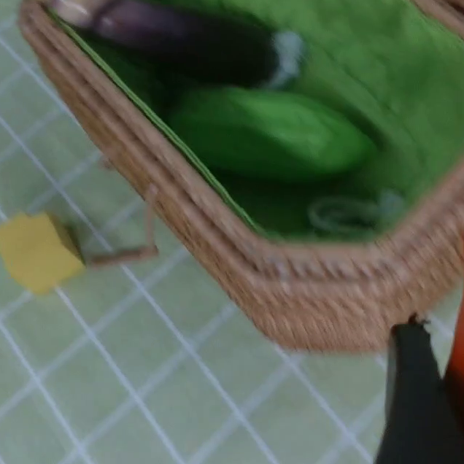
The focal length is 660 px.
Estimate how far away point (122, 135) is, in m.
0.325
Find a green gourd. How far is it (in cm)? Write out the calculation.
Location: (268, 136)
Opposite edges: (266, 181), (277, 92)
Apparent size = √((277 - 266)² + (181 - 92)²) = 90 px
True size ≈ 5.5 cm
Depth = focal length · true size / apparent size = 660 · 5.5 / 90 = 40.3 cm
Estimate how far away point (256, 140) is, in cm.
39.5
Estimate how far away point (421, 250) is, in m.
0.285
